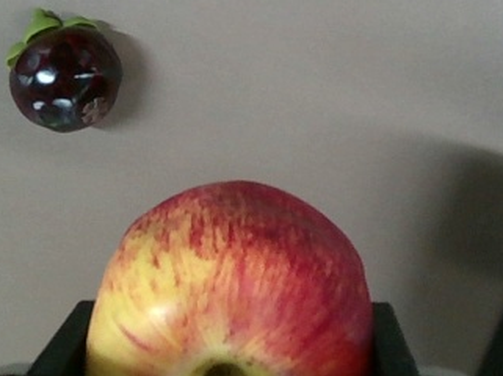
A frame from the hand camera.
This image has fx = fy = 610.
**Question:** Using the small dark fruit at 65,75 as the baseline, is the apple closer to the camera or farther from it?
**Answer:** closer

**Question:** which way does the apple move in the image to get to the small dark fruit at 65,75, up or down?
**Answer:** up

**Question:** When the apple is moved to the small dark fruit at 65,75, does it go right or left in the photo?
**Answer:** left

